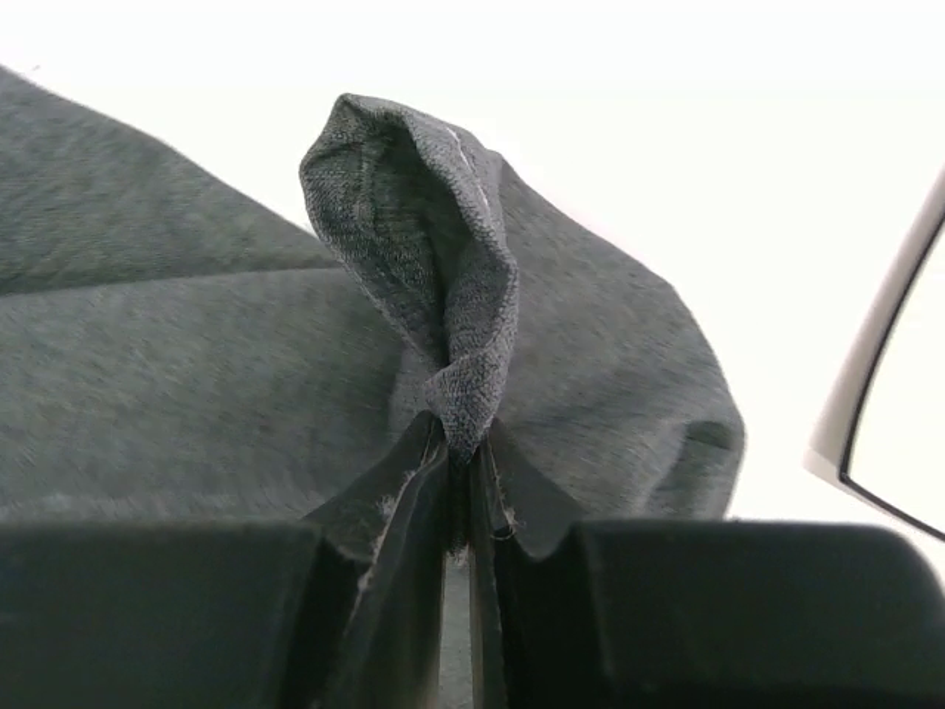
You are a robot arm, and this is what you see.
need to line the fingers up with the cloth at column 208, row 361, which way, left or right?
left
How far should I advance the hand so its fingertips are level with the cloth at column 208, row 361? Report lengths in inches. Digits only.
1.2
